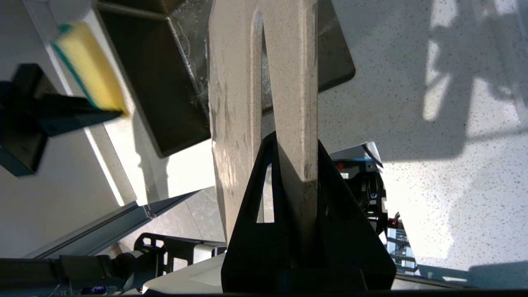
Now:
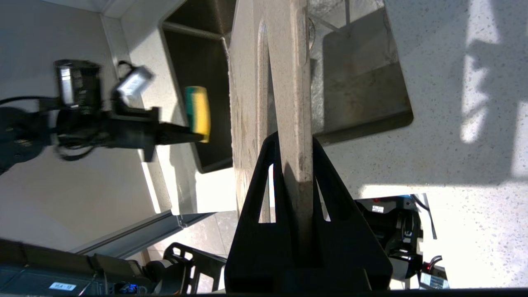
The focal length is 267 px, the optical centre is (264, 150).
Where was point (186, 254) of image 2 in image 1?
[157, 242]
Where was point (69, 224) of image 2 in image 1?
[22, 229]
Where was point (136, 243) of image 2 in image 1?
[104, 240]
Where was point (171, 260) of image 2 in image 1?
[142, 250]
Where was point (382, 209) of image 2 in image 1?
[347, 175]
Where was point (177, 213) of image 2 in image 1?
[144, 203]
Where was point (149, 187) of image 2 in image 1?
[108, 180]
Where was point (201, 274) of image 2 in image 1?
[174, 259]
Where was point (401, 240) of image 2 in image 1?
[367, 203]
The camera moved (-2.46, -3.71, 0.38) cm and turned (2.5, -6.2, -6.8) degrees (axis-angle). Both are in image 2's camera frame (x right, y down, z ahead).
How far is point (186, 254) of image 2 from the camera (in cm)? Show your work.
Same point in image 1: (157, 242)
Lens distortion: small
With the camera's turn undone = (157, 242) rotated by (-2.5, 6.2, 6.8) degrees = (177, 240)
Shift in y = 240 − 254 = -14 px
Pixels from centre = 240 − 150 = 90 px
Depth = (focal length × move down − pixels from centre × move ahead) / shift = (267 × (-3.71) − 90 × 0.38) / (-14) = (-990.57 − 34.2) / (-14) = -1024.77 / (-14) = 73.2 cm
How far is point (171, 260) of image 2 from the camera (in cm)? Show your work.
Same point in image 1: (142, 250)
Lens distortion: small
With the camera's turn undone = (142, 250) rotated by (-2.5, 6.2, 6.8) degrees = (163, 246)
Shift in y = 246 − 260 = -14 px
Pixels from centre = 246 − 150 = 96 px
Depth = (focal length × move down − pixels from centre × move ahead) / shift = (267 × (-3.71) − 96 × 0.38) / (-14) = (-990.57 − 36.48) / (-14) = -1027.05 / (-14) = 73.4 cm
